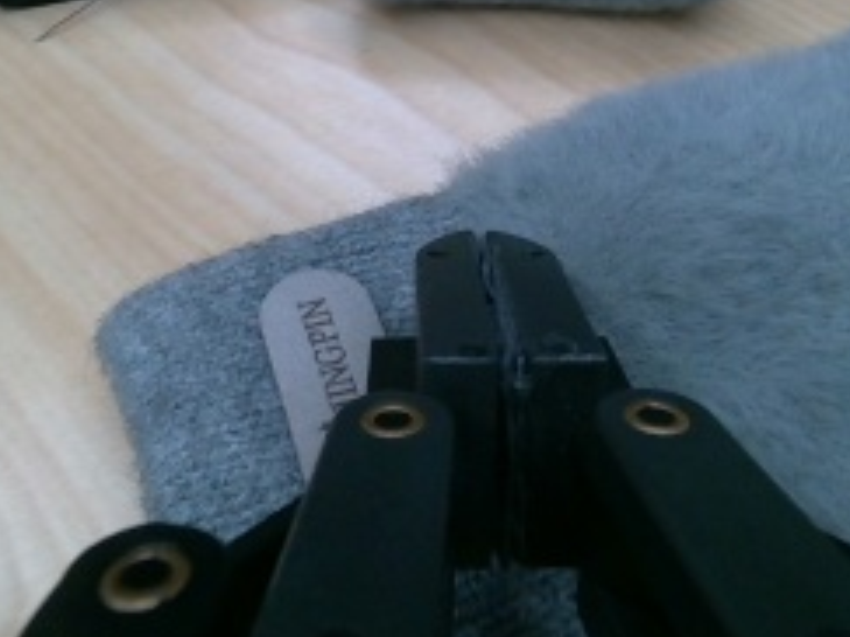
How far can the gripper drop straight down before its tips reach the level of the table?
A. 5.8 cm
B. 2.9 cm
B. 2.9 cm
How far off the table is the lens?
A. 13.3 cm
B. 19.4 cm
A. 13.3 cm
